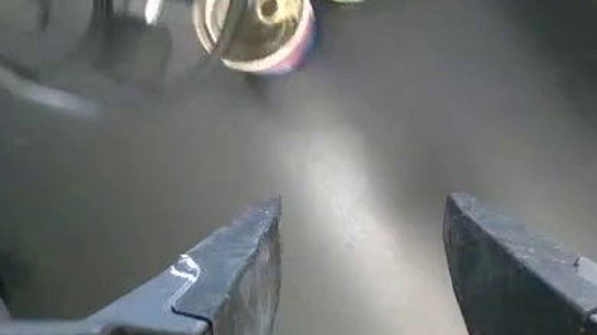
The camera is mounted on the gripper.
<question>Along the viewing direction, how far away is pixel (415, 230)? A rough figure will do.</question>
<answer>about 37 cm</answer>
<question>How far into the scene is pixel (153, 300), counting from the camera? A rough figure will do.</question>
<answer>about 7 cm</answer>
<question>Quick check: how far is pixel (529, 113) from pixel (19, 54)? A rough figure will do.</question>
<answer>about 45 cm</answer>
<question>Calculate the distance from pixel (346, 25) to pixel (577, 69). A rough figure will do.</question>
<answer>about 18 cm</answer>
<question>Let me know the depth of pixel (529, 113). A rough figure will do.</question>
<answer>about 35 cm</answer>
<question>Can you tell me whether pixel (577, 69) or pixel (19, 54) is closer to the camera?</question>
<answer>pixel (577, 69)</answer>
